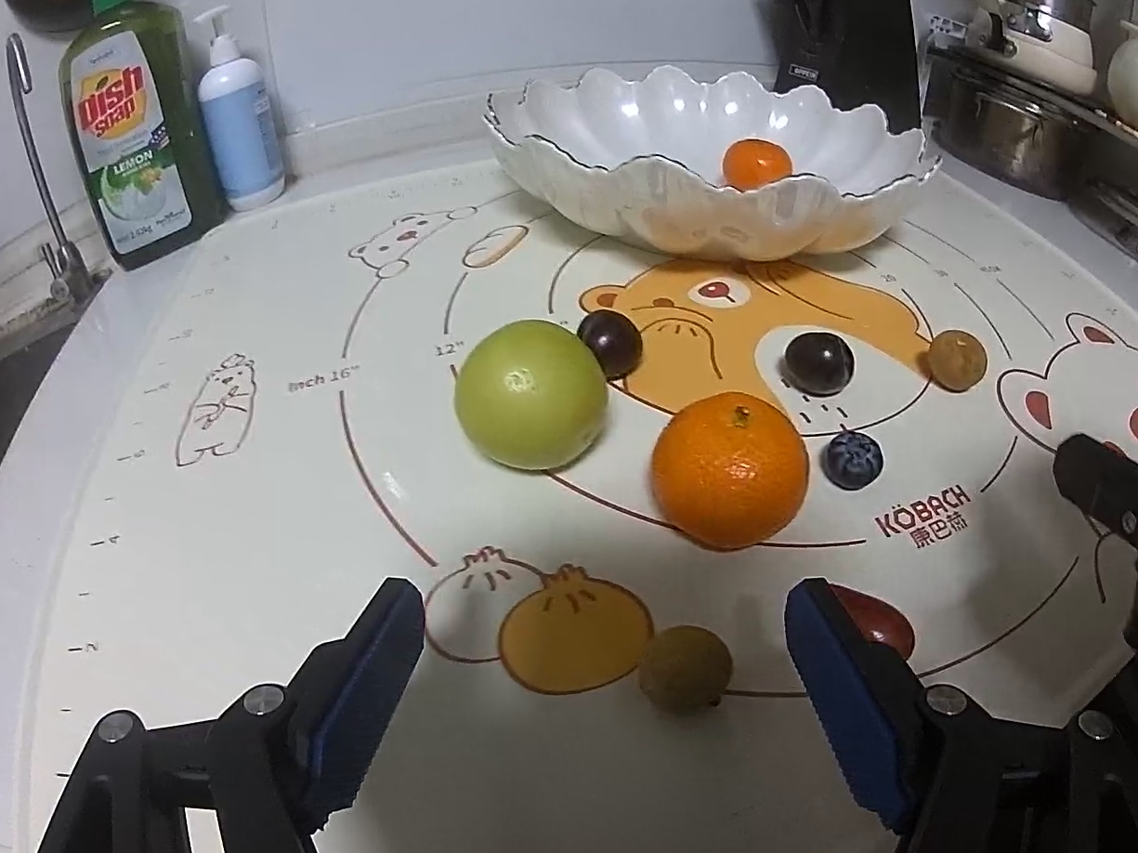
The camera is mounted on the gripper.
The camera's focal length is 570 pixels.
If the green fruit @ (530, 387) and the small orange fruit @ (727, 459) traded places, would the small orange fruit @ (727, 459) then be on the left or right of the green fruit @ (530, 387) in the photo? left
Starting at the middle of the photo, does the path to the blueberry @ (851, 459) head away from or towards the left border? away from
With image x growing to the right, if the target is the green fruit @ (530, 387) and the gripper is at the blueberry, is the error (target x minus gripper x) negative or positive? negative
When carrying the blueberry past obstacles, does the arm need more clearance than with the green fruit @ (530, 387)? no
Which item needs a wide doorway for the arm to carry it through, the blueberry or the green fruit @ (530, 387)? the green fruit
